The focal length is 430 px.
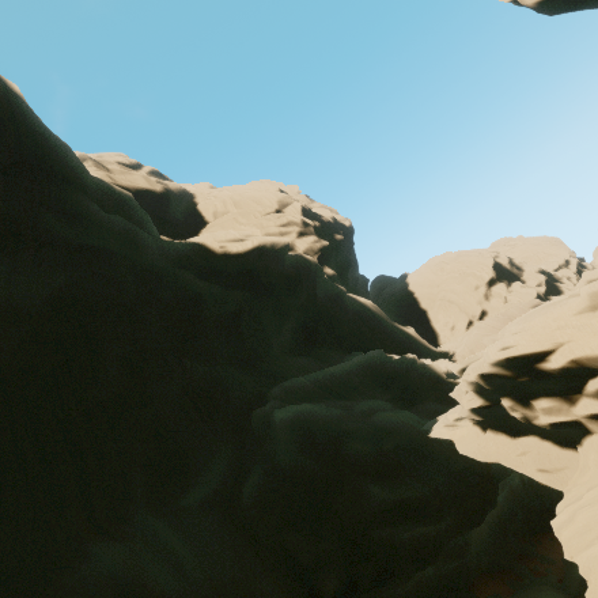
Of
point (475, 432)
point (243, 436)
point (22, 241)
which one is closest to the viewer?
point (475, 432)

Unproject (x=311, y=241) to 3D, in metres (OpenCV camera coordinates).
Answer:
(1.29, -6.60, 47.67)

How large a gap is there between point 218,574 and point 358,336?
2656 cm

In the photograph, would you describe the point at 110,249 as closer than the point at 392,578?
No

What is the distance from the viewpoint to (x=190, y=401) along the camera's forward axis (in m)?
20.5

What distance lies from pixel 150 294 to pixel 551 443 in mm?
18552

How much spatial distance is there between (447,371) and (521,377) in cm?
1974

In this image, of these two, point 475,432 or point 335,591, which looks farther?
point 335,591

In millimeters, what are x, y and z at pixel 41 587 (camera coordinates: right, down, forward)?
(-6556, 7206, 11496)

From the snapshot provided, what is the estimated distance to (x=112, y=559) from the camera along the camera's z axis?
12.5 meters

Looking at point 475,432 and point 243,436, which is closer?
point 475,432

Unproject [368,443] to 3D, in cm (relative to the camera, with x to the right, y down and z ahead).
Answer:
(259, 538, 1761)

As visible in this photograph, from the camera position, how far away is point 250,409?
22.4m

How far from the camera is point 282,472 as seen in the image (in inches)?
735

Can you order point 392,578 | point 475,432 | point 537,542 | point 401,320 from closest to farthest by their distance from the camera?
point 475,432 → point 392,578 → point 537,542 → point 401,320

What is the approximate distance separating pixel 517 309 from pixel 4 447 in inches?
1637

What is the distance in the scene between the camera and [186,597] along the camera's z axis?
1270 centimetres

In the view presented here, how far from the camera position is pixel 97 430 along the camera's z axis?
52.4ft

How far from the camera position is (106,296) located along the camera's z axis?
20453 mm

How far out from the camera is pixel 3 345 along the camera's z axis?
1611 centimetres

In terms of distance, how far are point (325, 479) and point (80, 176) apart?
61.5ft

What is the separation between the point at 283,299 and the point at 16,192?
2097cm

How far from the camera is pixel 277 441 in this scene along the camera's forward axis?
736 inches
